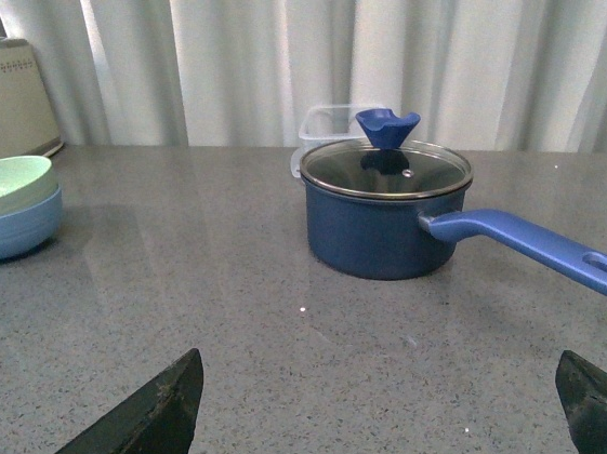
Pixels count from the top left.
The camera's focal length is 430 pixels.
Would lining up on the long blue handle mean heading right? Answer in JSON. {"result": true}
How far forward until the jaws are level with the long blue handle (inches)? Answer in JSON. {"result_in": 6.6}
